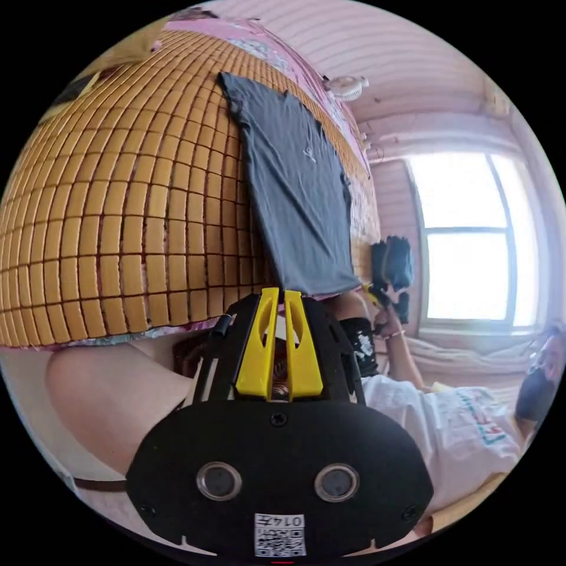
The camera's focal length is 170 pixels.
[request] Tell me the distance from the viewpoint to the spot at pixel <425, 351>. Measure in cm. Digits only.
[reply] 123.9
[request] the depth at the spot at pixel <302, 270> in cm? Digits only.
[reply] 32.7
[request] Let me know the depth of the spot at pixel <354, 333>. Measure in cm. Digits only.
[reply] 45.0
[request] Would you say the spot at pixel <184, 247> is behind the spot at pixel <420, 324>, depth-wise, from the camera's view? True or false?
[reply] False.
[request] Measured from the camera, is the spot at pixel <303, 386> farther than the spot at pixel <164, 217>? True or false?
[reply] False.
